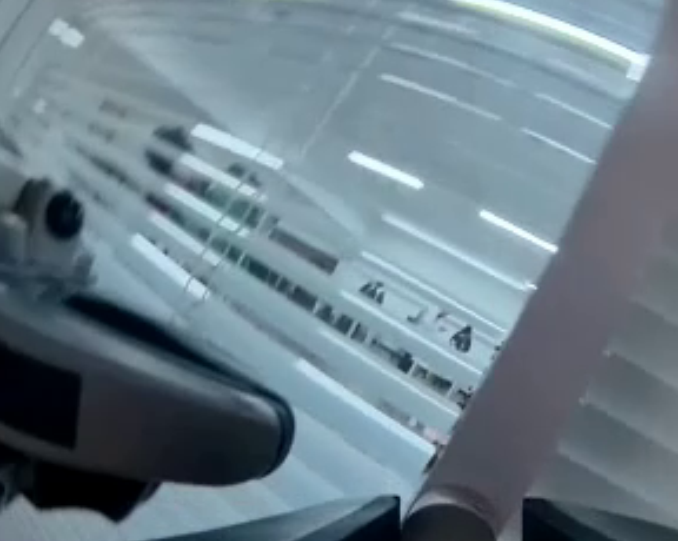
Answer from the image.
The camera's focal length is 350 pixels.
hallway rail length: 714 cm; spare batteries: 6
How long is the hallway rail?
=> 714 cm
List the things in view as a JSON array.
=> ["window blinds", "pale rod", "thin cords", "grey and black device", "dark gripper fingers", "ceiling light reflections"]
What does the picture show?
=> A tilted close-up of a pale rod held at a gripper's dark fingers in front of window blinds, with a grey and black device at the left and bright light reflections in the glass.
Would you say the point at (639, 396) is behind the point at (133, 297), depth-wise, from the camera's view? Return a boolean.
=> False
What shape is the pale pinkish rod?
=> It is long, straight and cylindrical.
